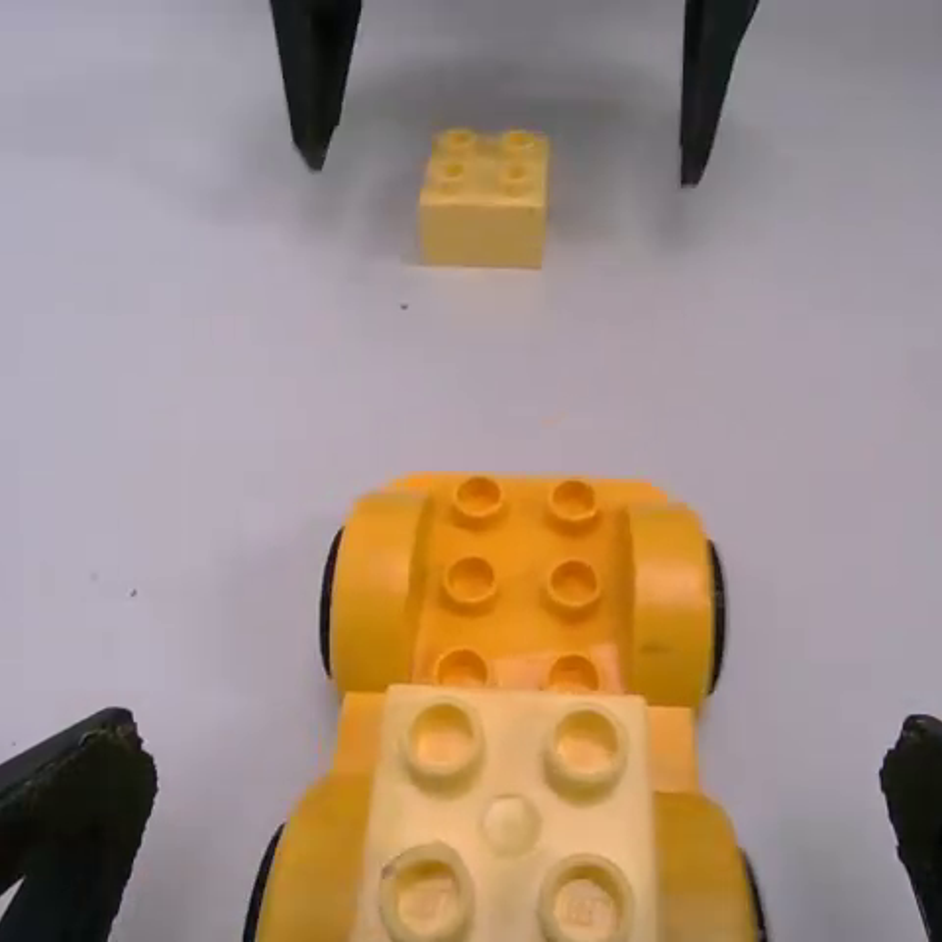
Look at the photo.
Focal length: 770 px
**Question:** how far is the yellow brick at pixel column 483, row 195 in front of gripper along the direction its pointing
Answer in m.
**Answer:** That'd be 0.137 m.

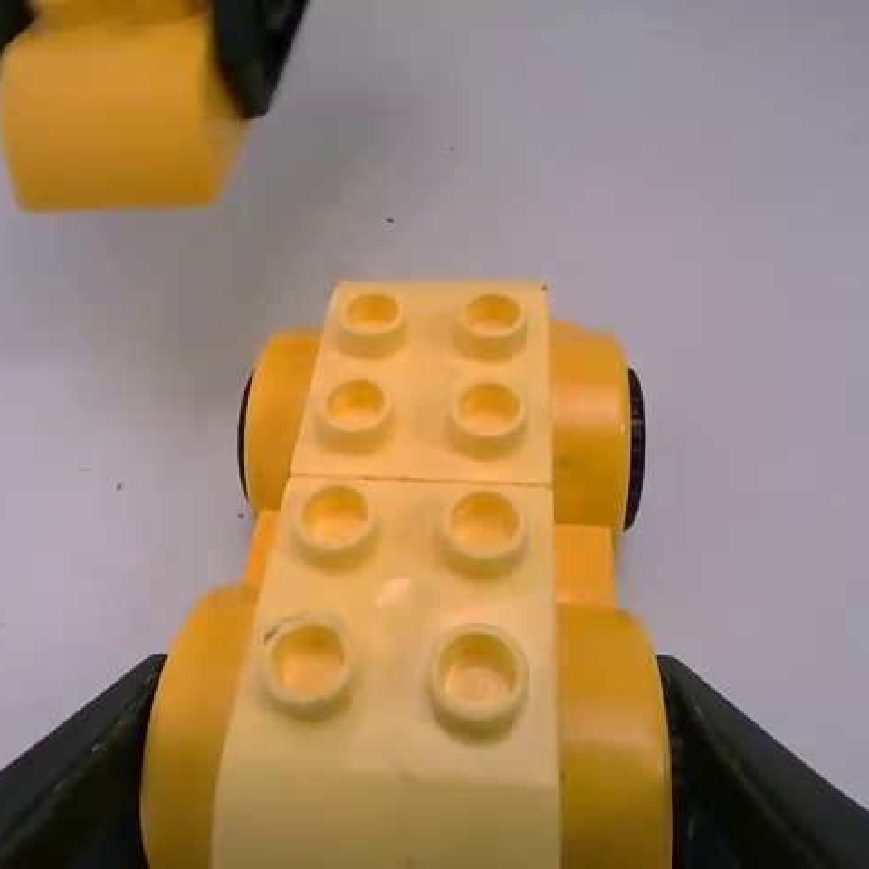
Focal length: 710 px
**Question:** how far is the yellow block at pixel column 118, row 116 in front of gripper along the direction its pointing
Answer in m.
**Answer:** That'd be 0.041 m.

